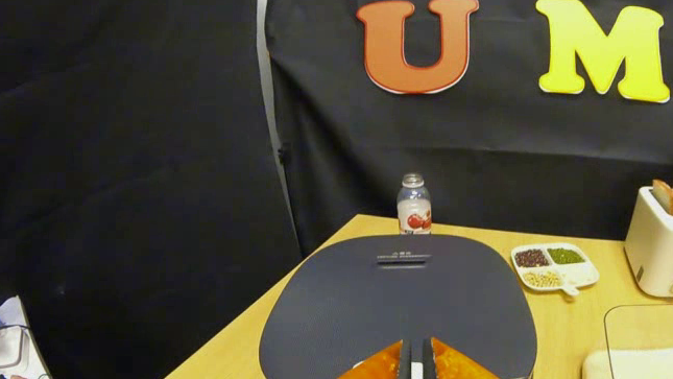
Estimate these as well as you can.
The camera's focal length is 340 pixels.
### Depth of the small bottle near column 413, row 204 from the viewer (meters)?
0.595 meters, roughly.

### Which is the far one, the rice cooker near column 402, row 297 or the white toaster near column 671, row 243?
The white toaster, I'd say.

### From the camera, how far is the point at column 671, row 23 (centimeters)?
Its depth is about 41.2 centimeters.

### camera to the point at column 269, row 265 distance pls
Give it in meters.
Close to 1.076 meters.

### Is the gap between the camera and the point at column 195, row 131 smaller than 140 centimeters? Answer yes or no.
Yes

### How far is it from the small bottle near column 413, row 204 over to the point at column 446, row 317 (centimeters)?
Best guess: 40.4 centimeters.

